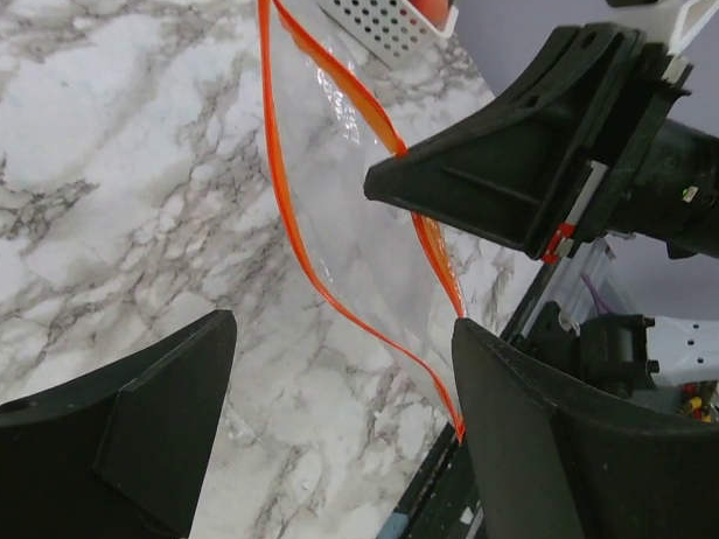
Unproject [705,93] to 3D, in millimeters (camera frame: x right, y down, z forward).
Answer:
(436, -221, 572)

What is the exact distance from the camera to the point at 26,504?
0.198ft

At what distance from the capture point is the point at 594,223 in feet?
0.659

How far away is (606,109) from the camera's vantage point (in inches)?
7.43

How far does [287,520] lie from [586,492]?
360mm

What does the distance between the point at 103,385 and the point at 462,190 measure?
0.172 m

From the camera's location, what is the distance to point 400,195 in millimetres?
215

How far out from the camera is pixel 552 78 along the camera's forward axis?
194mm

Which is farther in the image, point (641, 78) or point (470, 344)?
point (641, 78)

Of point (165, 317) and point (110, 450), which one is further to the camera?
point (165, 317)

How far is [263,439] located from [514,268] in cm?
40.6

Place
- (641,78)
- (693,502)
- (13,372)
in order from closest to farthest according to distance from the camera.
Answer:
1. (693,502)
2. (641,78)
3. (13,372)

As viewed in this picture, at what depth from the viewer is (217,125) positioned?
1.350ft

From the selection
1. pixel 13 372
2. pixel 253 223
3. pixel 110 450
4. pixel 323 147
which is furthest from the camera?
pixel 323 147

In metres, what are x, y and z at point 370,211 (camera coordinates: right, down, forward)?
(0.012, -0.062, 0.493)

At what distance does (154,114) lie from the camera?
38.0 centimetres

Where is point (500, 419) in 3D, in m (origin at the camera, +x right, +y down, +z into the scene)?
(0.030, 0.032, 0.097)

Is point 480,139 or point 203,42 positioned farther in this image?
point 203,42

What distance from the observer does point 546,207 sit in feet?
0.679

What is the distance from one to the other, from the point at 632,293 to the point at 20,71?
876mm

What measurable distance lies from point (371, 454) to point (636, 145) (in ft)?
1.120

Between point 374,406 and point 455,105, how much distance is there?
0.423 metres

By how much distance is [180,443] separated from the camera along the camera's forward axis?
106 millimetres
